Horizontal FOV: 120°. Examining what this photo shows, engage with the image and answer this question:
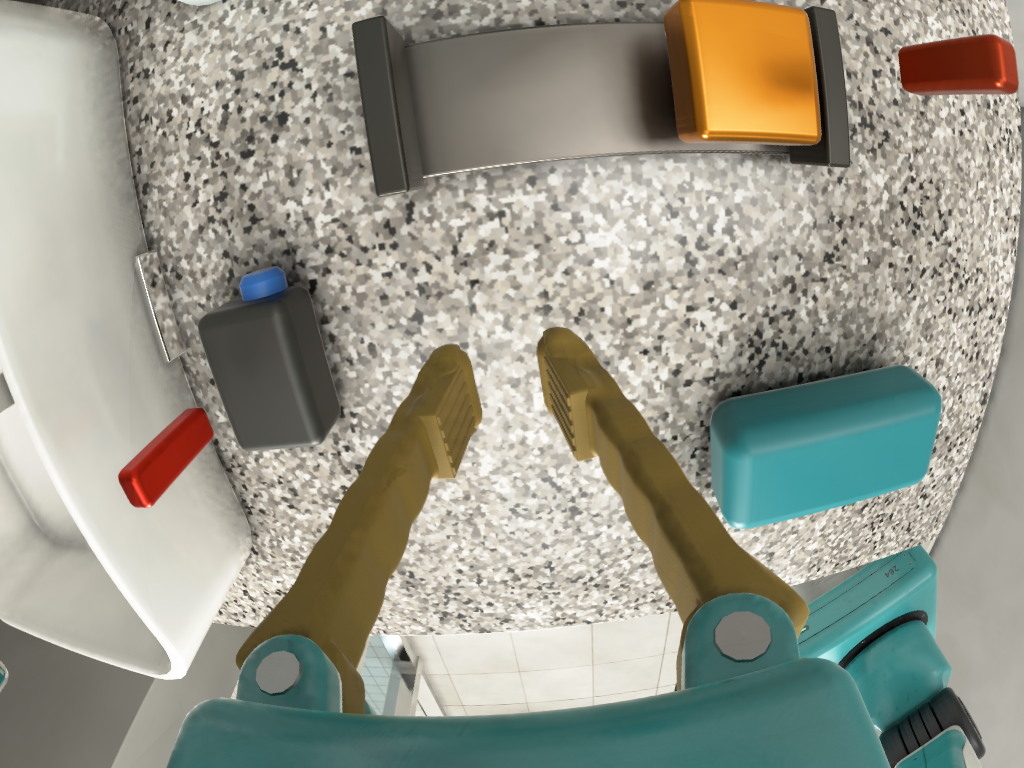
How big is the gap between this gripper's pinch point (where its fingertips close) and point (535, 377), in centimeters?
10.2

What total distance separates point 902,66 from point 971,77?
0.034 metres

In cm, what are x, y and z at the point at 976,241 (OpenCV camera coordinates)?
(33.9, -10.4, 23.0)

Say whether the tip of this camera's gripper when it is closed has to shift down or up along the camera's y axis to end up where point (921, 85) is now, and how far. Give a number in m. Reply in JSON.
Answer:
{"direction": "up", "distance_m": 0.098}

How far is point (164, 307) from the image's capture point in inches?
9.78

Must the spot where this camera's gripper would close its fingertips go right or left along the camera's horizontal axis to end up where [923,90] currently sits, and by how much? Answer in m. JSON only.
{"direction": "right", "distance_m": 0.141}

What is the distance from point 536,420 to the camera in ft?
0.949

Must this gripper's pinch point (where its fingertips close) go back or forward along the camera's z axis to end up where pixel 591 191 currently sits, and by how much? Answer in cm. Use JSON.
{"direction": "forward", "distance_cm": 5.7}

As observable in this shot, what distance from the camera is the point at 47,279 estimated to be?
0.158m

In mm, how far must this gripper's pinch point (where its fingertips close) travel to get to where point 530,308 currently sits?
93

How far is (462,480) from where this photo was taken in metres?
0.308

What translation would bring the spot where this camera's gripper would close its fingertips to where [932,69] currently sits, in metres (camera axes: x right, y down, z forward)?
(0.138, -0.100, -0.085)

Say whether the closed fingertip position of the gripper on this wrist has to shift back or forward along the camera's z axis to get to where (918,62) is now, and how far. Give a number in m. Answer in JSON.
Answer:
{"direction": "back", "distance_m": 0.080}

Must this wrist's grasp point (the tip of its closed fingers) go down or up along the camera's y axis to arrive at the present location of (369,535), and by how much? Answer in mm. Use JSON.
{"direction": "down", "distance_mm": 37}

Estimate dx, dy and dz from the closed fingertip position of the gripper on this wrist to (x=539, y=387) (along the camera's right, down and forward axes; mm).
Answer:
(17, 4, 103)

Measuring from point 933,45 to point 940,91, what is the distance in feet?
0.052

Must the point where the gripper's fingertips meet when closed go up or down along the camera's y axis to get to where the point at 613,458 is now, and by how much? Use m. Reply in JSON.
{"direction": "down", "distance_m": 0.021}

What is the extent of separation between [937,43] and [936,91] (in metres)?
0.017

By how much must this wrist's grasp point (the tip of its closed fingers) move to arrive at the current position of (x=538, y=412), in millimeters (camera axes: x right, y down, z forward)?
(17, 19, 110)

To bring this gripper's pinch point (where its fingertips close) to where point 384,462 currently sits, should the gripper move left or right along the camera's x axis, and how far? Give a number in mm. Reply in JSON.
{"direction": "left", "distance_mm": 32}
